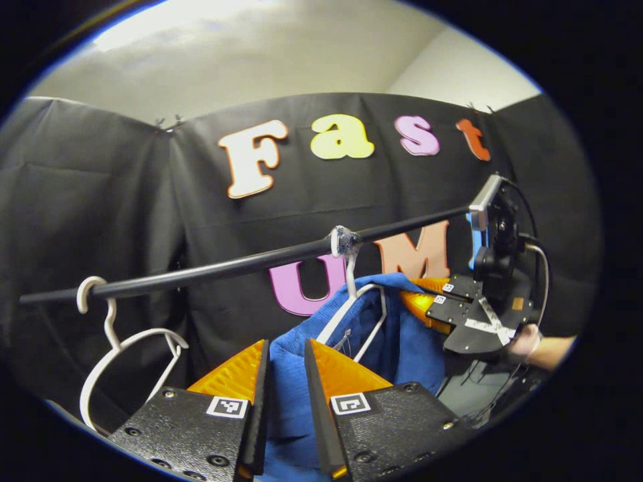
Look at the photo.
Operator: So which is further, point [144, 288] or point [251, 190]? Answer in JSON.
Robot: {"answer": "point [251, 190]"}
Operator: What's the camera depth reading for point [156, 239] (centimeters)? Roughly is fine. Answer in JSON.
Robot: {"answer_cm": 56}
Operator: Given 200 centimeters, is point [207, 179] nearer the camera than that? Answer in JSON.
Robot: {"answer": true}
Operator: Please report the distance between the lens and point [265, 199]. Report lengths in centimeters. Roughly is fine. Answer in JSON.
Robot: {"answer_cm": 67}
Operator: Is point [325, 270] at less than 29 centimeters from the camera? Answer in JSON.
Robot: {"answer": false}
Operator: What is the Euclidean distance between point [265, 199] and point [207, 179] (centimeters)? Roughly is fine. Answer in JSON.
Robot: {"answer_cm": 24}
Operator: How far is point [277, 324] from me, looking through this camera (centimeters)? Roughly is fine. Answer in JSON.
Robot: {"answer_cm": 68}
